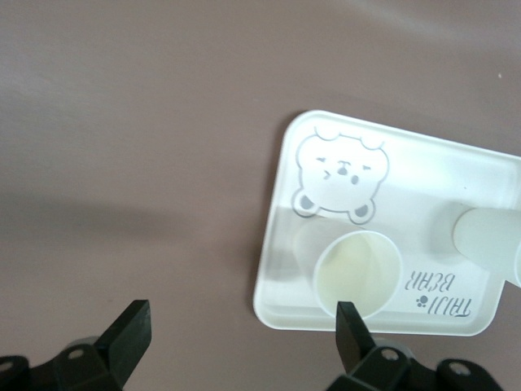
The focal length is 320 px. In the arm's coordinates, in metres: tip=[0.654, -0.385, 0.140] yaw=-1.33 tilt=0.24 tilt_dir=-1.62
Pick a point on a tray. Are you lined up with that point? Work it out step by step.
Tray: at (417, 181)
Where the gripper would land: (218, 242)
Gap right in the image ~ 0.212 m
Gap up in the image ~ 0.050 m
Image right, in the arm's axes = (cos(yaw), sin(yaw)) = (cos(-1.33), sin(-1.33)) = (0.238, -0.971)
Image up, in the arm's axes = (-sin(yaw), cos(yaw)) = (0.971, 0.238)
Move = gap right * image right + gap up * image up = 0.212 * (0.238, -0.971) + 0.050 * (0.971, 0.238) = (0.099, -0.194) m
Target = tip + move = (0.654, -0.385) + (0.099, -0.194) = (0.753, -0.579) m
Length of the move = sqrt(0.099**2 + (-0.194)**2) = 0.218 m
Lined up (within 0.02 m)? 0.218 >= 0.02, so no
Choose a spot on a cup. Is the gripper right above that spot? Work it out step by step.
Cup: at (350, 264)
Where the gripper would land: (218, 242)
Gap right in the image ~ 0.137 m
Gap up in the image ~ -0.036 m
Image right, in the arm's axes = (cos(yaw), sin(yaw)) = (cos(-1.33), sin(-1.33)) = (0.238, -0.971)
Image up, in the arm's axes = (-sin(yaw), cos(yaw)) = (0.971, 0.238)
Move = gap right * image right + gap up * image up = 0.137 * (0.238, -0.971) + (-0.036) * (0.971, 0.238) = (-0.002, -0.142) m
Target = tip + move = (0.654, -0.385) + (-0.002, -0.142) = (0.652, -0.527) m
Length of the move = sqrt((-0.002)**2 + (-0.142)**2) = 0.142 m
Lined up (within 0.02 m)? 0.142 >= 0.02, so no
